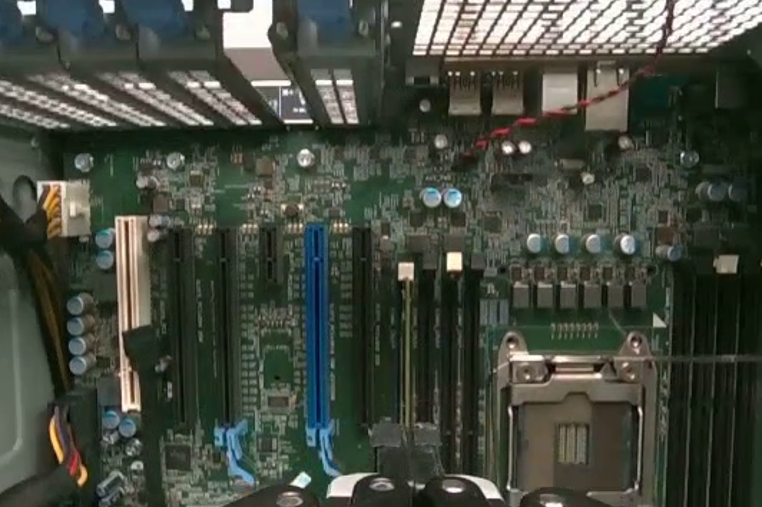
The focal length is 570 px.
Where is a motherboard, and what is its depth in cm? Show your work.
Pixel: (334, 285)
Edges: (68, 325), (671, 297)
Size in the image = √((671 − 68)² + (325 − 297)²) = 604 px
Physical size ≈ 27.3 cm
Depth = focal length × physical size ÷ size in the image = 570 × 27.3 ÷ 604 = 25.8 cm
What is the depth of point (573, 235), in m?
0.254
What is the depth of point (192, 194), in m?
0.255
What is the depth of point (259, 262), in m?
0.252
